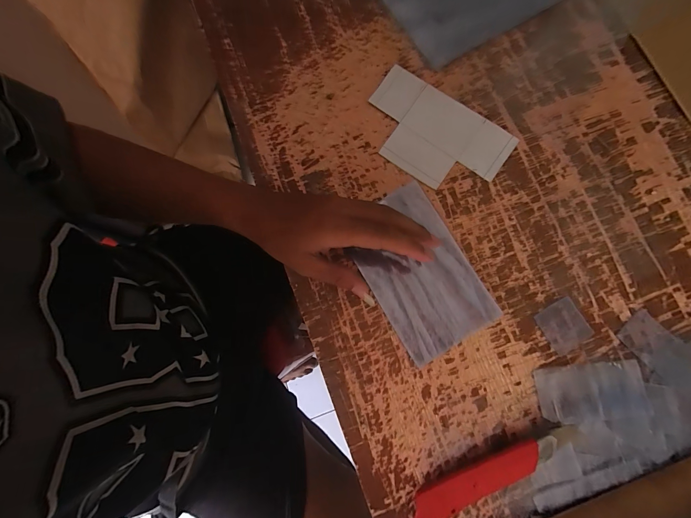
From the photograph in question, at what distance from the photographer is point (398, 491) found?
29.5cm

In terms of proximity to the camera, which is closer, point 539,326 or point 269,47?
point 539,326

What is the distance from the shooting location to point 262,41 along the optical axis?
14.88 inches

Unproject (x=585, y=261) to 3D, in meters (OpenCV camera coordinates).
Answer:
(0.264, 0.003, 0.339)

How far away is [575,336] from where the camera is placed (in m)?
0.32

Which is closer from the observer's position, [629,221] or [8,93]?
[8,93]

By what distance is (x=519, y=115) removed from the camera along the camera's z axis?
0.36 meters

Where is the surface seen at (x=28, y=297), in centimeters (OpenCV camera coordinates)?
(-21.1, 2.6, 20.4)

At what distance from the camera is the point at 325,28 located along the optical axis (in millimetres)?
376

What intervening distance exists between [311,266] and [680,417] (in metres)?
0.39

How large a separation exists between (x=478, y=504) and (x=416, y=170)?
13.54 inches

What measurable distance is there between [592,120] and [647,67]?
0.11 meters

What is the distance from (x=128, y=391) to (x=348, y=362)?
0.20 metres

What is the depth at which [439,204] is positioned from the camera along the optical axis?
1.124 feet

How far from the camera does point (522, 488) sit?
295 millimetres

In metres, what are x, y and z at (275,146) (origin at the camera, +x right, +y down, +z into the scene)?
(-0.081, -0.130, 0.353)

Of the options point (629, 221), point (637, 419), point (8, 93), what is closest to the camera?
point (8, 93)

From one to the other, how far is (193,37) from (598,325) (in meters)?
1.00

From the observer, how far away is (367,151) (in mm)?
353

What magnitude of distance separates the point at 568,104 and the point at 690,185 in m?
0.17

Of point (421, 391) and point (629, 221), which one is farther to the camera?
point (629, 221)

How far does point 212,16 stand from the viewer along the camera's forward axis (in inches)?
15.00

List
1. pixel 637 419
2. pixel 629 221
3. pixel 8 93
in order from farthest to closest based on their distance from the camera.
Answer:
pixel 629 221 > pixel 637 419 > pixel 8 93
